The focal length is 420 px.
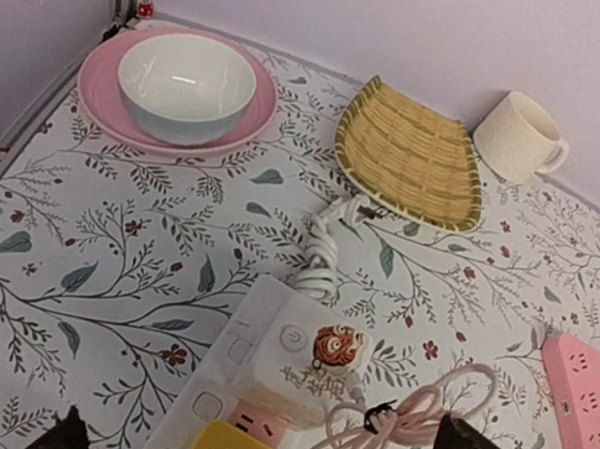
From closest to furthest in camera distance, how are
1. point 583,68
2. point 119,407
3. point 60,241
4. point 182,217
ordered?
point 119,407 < point 60,241 < point 182,217 < point 583,68

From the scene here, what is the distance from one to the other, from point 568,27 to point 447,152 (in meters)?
0.24

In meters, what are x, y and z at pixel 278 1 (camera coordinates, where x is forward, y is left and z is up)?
(0.480, 0.022, 0.280)

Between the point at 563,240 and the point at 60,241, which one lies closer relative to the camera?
the point at 60,241

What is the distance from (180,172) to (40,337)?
0.18 meters

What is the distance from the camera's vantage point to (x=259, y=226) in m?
0.35

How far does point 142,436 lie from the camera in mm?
230

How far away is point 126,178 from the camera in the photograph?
1.091 feet

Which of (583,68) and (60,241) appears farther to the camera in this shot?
(583,68)

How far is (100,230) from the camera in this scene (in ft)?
0.98

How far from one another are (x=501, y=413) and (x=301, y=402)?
0.24m

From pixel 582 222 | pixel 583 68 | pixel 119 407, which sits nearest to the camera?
pixel 119 407

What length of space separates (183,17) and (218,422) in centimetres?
51.8

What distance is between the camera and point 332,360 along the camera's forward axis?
20.7 centimetres

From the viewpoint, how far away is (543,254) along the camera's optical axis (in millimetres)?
465

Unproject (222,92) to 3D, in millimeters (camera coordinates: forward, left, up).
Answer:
(364, 69, 120)

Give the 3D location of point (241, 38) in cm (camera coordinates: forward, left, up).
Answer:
(51.8, 7.3, 24.6)

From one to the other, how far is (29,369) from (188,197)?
0.19 m

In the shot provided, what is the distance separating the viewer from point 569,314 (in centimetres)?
42.6

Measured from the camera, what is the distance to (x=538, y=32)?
0.44 metres

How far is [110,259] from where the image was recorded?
0.948ft

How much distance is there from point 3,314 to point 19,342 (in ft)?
0.08

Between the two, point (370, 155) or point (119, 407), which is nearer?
point (119, 407)
